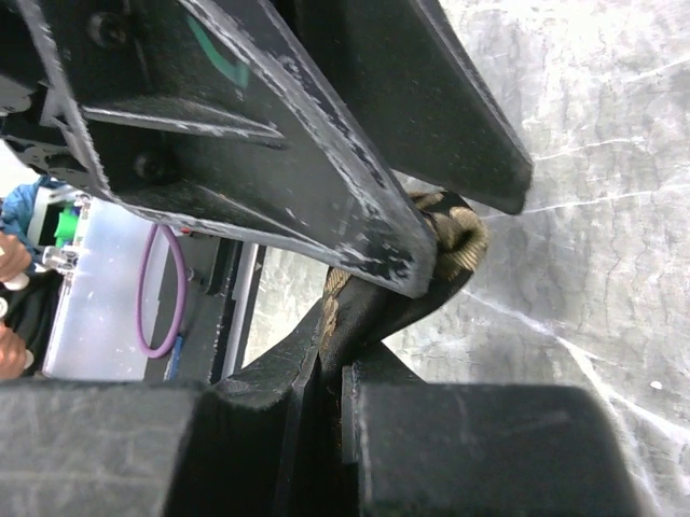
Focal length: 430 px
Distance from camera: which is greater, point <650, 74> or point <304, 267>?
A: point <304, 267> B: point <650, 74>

A: point <304, 267>

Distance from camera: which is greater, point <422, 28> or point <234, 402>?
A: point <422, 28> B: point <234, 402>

A: point <422, 28>

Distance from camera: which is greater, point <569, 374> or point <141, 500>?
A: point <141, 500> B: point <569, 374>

B: point <569, 374>

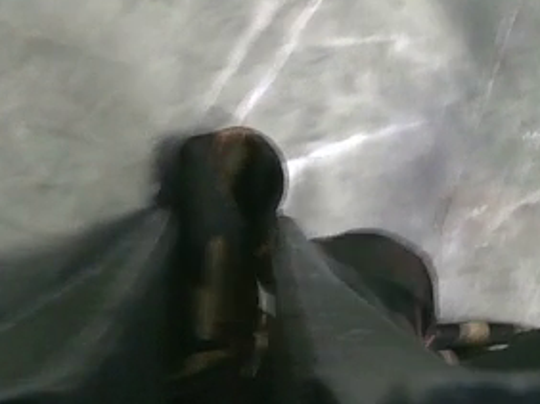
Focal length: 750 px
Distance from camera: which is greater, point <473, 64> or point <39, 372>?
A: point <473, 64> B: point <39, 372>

A: point <473, 64>

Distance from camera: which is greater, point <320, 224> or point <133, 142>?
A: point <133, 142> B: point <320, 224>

B: point <320, 224>

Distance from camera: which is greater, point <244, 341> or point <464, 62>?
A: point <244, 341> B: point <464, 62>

B: point <464, 62>

